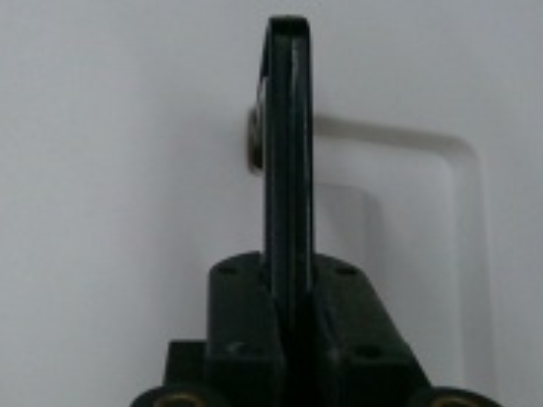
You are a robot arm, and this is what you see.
The spot at (246,370) appears at a camera distance of 73 millimetres.
The z-distance from the camera to the spot at (349,376) is 73 millimetres.
In the real scene, the spot at (334,84) and the spot at (216,16) are separated by 34 millimetres, point to point.
